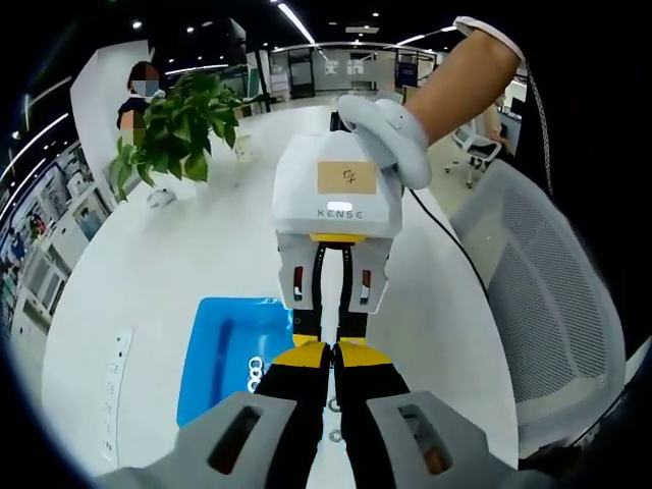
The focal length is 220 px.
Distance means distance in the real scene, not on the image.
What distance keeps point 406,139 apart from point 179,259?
425mm

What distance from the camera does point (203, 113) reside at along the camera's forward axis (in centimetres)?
36.0

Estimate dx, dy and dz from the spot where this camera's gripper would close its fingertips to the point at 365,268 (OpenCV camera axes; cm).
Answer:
(2.3, -4.1, 4.3)

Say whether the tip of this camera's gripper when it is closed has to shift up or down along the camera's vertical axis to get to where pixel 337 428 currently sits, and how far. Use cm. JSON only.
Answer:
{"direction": "down", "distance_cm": 13.2}

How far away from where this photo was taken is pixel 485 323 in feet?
0.741

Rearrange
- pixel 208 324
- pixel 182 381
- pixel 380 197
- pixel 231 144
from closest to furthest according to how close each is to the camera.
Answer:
pixel 380 197 → pixel 182 381 → pixel 208 324 → pixel 231 144

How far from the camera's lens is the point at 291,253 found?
0.517ft

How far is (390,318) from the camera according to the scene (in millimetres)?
253

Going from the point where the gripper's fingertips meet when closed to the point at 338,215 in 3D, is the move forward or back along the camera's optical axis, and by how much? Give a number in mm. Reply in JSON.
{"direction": "back", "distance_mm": 21}

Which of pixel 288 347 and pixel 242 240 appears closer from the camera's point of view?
pixel 288 347

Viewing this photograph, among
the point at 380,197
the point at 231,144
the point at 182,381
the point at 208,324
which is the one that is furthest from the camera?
the point at 231,144

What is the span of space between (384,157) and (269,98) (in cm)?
177.1

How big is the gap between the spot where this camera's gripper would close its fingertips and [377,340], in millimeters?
140

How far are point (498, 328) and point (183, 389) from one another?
43.3 centimetres

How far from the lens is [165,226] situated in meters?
0.426

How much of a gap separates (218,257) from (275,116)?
1.198 meters

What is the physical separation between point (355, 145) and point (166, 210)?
618 mm

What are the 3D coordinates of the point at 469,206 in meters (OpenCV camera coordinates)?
(0.252, -0.069, 0.327)

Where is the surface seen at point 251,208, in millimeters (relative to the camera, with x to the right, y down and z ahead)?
(-170, -78, 439)

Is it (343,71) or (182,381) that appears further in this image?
(343,71)

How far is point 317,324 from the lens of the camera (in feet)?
0.531

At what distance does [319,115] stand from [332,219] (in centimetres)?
120.4

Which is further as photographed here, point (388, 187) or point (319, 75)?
point (319, 75)

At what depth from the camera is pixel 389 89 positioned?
14.709 ft

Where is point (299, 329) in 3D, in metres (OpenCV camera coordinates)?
(-0.025, 0.068, 0.161)

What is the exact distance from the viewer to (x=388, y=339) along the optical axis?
233 millimetres

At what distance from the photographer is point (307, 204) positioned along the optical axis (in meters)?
0.095
